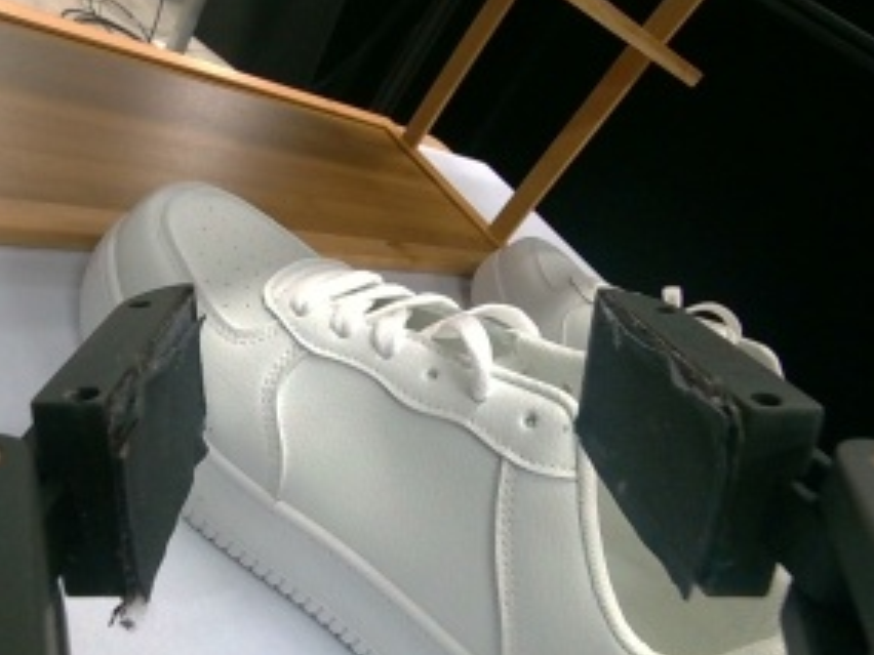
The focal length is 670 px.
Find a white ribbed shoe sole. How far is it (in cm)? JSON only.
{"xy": [250, 524], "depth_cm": 21.1}
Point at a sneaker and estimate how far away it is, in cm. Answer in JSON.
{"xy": [401, 493], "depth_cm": 19.5}
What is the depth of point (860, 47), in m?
1.058
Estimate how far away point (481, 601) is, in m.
0.188
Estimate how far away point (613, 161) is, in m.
1.300
